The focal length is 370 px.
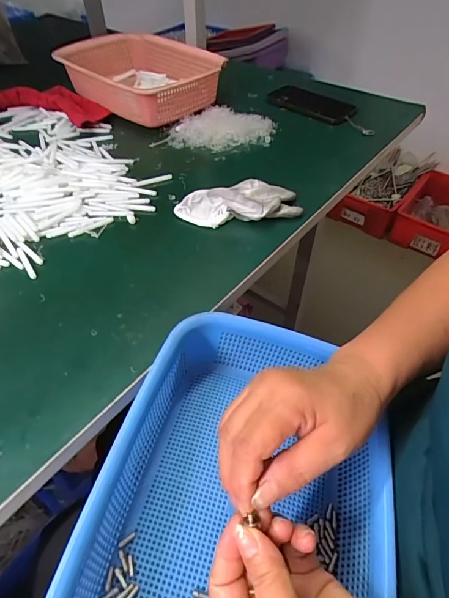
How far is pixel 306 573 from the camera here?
0.787ft

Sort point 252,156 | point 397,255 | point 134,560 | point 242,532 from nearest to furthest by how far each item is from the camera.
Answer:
point 242,532 → point 134,560 → point 252,156 → point 397,255

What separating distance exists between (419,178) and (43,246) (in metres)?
1.588

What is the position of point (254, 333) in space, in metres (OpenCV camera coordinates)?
(0.030, 0.035, 0.375)

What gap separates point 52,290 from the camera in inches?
15.83

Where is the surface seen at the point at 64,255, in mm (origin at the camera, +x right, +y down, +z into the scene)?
(-189, -52, 440)

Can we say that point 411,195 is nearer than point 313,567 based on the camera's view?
No

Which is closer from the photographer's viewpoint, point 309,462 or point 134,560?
point 309,462

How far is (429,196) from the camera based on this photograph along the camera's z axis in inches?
62.01

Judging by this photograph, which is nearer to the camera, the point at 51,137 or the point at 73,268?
the point at 73,268

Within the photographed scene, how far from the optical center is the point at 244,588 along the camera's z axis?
231 millimetres

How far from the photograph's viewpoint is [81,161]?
55.8cm

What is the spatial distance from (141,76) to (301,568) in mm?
820

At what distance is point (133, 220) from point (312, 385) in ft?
1.075

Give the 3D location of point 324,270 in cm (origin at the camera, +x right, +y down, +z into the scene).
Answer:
(35.7, -10.1, 133.1)

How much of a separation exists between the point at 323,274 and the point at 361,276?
0.149 m

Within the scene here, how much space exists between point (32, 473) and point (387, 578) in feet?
0.853

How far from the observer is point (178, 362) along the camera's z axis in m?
0.365

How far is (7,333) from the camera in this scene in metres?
0.364

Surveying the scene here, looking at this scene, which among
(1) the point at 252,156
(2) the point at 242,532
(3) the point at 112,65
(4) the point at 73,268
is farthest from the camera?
(3) the point at 112,65

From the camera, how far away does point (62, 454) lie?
0.292 m

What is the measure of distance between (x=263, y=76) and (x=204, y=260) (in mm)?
533

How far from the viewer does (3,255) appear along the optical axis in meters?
0.432
